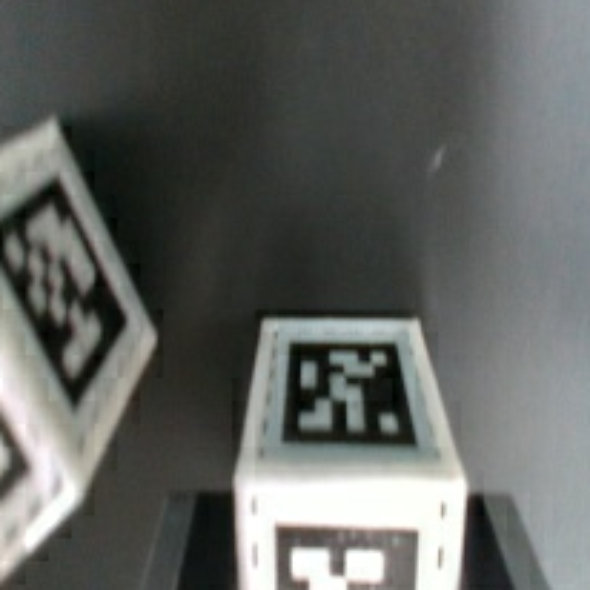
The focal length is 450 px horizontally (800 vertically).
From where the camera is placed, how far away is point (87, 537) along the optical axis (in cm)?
10.7

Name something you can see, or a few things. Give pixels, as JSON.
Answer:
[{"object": "white block", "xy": [345, 439]}]

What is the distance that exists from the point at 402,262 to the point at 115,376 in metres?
0.06

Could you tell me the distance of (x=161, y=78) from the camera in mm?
84

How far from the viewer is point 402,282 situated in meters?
0.09

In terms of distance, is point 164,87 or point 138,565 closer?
point 164,87

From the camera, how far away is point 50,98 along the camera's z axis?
0.280 feet

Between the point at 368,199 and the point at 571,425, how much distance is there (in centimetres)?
5.2

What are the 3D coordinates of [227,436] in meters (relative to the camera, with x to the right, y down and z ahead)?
(-0.015, 0.017, 0.100)

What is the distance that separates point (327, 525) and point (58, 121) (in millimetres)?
66

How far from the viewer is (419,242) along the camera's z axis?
88 mm

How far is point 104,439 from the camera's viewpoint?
76mm

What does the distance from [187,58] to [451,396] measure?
6.5cm

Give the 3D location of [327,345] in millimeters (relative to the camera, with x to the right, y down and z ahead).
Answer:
(6, 5, 79)

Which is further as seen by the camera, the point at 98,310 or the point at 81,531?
the point at 81,531

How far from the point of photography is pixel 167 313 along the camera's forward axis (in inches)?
3.70

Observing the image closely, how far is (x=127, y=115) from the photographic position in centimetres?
8.5
